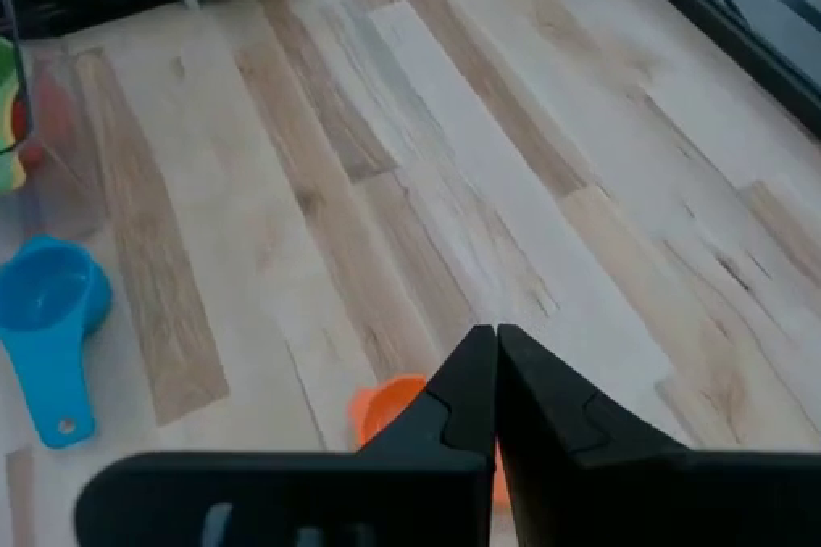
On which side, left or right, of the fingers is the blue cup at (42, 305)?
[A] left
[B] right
[A] left
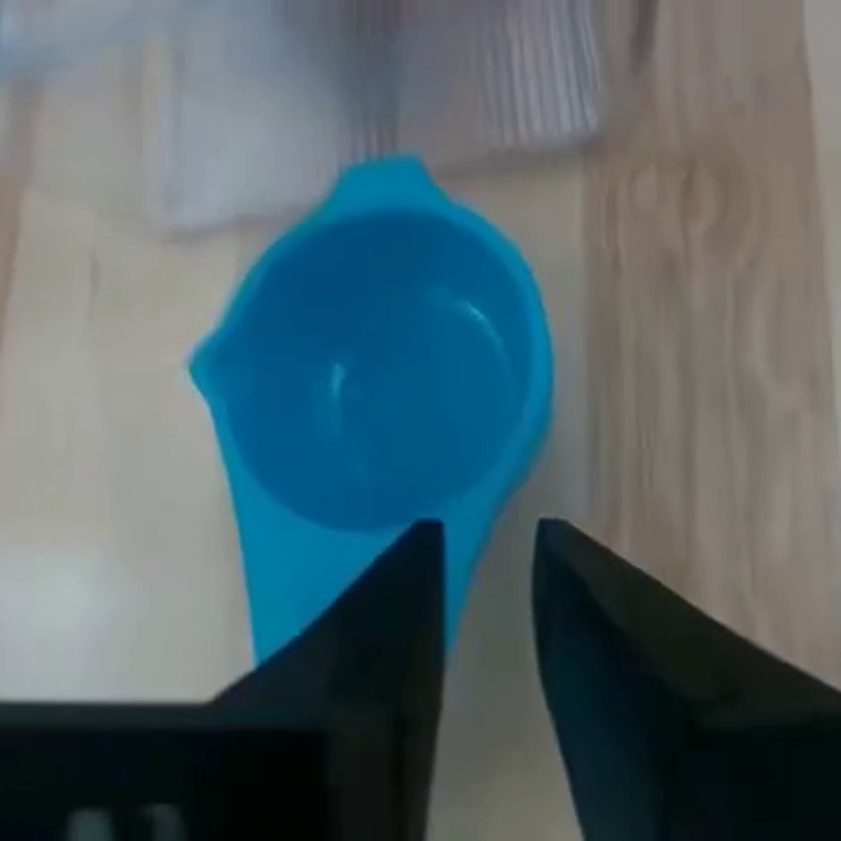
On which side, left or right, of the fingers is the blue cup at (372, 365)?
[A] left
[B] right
[A] left
